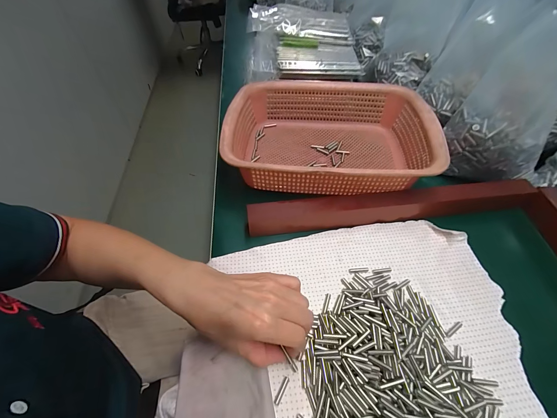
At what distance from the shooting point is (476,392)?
0.774 ft

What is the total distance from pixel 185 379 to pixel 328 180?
10.54 inches

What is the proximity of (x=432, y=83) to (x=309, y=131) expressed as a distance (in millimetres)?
219

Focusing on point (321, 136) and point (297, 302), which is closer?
point (297, 302)

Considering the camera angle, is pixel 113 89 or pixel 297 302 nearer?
pixel 297 302

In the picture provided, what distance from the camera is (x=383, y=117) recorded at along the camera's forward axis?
46.1 centimetres

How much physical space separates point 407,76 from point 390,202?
0.30 m

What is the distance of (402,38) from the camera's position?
476mm

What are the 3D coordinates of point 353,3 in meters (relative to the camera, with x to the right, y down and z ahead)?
(0.175, -0.479, 0.599)

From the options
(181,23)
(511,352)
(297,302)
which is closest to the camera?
(297,302)

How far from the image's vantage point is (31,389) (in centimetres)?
19.0

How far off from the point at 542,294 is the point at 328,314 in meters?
0.40

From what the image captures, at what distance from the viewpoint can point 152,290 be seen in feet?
0.77

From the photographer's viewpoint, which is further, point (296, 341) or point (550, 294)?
point (550, 294)

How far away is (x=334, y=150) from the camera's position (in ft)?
1.47

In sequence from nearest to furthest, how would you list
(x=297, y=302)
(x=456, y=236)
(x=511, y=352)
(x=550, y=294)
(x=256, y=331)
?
(x=256, y=331) → (x=297, y=302) → (x=511, y=352) → (x=456, y=236) → (x=550, y=294)

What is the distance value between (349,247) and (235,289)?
0.557ft

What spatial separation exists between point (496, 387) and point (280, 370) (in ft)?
0.66

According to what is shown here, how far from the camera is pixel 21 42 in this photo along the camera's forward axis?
3.675ft

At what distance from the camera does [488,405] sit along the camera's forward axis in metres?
0.23

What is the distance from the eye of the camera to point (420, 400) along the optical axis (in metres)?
0.22

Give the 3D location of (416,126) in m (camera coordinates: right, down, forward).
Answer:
(0.209, -0.124, 0.387)

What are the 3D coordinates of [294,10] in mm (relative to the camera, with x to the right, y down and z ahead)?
(30, -382, 495)
